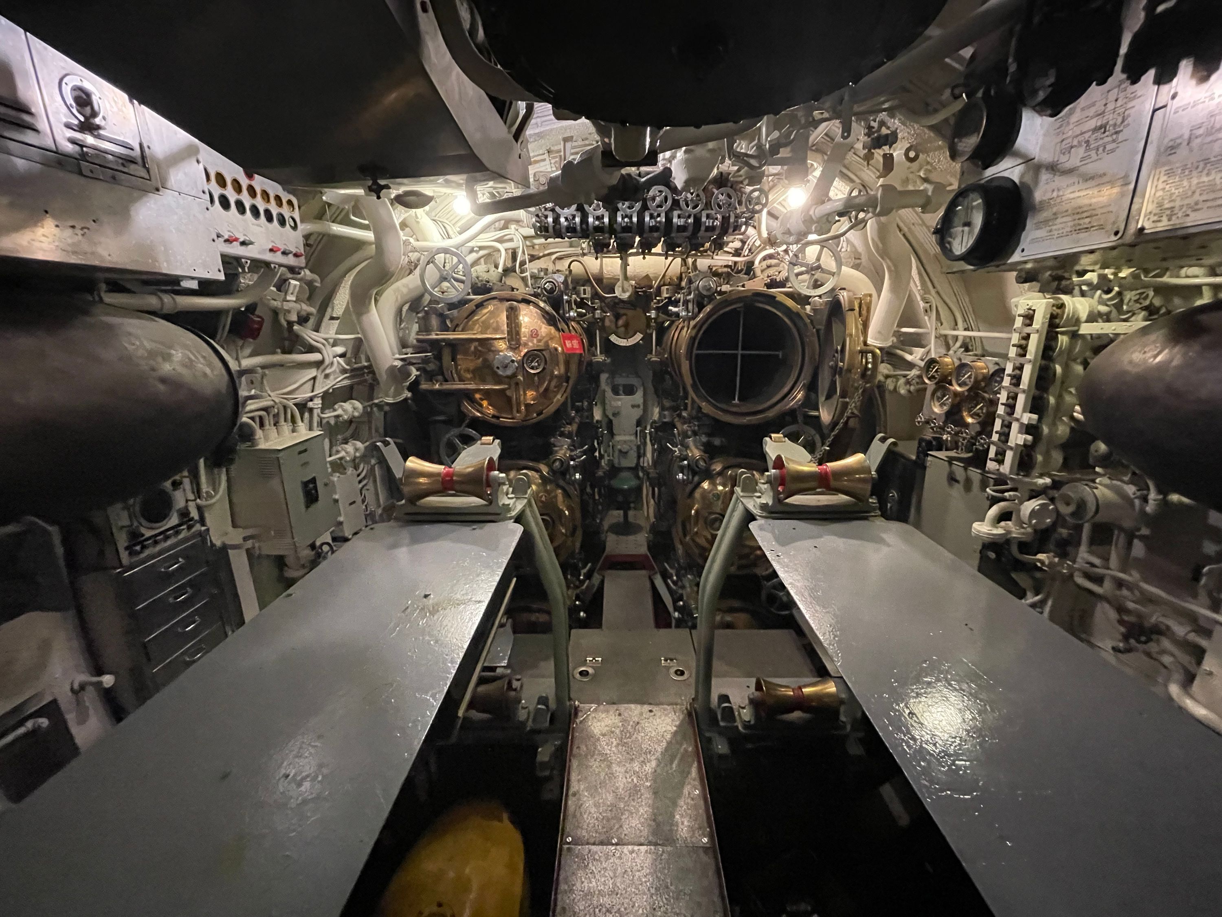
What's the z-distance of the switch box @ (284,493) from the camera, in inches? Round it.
around 76 inches
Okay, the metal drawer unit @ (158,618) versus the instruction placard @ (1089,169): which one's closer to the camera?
the instruction placard
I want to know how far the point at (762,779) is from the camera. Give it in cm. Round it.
around 174 centimeters
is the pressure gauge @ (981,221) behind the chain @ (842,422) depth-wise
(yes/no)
no
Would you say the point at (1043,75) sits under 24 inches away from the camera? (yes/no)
no
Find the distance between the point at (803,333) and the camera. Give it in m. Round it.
around 2.48 meters
